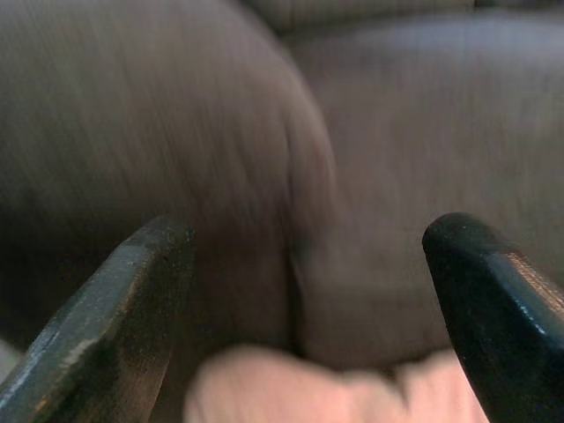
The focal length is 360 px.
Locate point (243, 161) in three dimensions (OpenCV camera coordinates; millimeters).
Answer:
(-18, -20, 157)

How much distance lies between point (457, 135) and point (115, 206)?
0.256 meters

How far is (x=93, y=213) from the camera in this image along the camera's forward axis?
0.142m

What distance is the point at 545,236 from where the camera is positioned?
26.0 centimetres

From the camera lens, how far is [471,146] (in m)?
0.274

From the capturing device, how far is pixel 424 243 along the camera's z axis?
9.8 centimetres

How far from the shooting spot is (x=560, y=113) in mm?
292

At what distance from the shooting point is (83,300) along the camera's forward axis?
0.061 m

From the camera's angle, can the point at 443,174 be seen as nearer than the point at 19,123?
No

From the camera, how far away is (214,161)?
0.150 meters

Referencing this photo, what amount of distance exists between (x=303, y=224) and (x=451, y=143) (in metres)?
0.160

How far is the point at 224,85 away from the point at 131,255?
0.344 ft

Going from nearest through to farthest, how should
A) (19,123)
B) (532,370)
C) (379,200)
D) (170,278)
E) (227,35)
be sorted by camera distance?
(532,370)
(170,278)
(19,123)
(227,35)
(379,200)

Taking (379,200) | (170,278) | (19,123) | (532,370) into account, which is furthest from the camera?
(379,200)

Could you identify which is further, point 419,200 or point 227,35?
point 419,200

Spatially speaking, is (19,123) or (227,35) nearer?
(19,123)

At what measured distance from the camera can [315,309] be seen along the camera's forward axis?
9.92 inches

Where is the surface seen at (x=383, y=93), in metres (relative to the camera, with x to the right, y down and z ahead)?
(0.093, -0.105, 0.328)

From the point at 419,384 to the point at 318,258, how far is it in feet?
0.465

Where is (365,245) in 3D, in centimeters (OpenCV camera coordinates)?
(5.6, 2.7, 24.1)

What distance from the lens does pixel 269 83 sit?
0.177m

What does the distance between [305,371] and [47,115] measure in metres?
0.248
